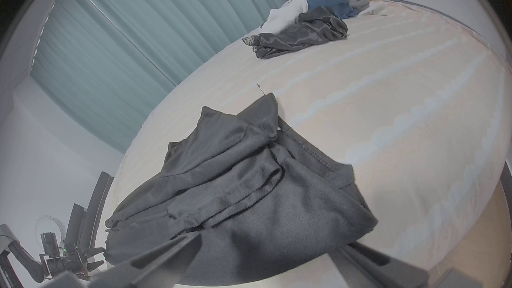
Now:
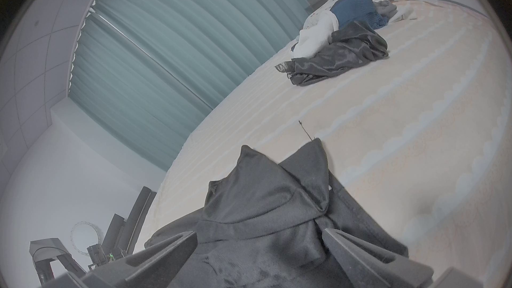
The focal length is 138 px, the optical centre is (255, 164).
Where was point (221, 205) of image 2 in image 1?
[180, 160]
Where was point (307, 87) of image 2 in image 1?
[269, 59]
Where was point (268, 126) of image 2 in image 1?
[229, 91]
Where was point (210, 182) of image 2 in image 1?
[170, 143]
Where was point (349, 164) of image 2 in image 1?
[297, 111]
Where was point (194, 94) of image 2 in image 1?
[158, 70]
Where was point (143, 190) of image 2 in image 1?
[101, 176]
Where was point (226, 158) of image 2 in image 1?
[187, 123]
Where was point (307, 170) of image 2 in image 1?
[260, 116]
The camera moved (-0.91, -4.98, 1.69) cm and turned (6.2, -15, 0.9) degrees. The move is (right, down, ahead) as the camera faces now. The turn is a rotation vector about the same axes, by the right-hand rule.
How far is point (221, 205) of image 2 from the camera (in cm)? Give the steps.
Same point in image 1: (180, 160)
Lens distortion: too large to triangulate
Depth by eye ≈ 23.3 cm
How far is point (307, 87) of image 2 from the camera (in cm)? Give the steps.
Same point in image 1: (269, 59)
Lens distortion: too large to triangulate
Depth by eye ≈ 27.9 cm
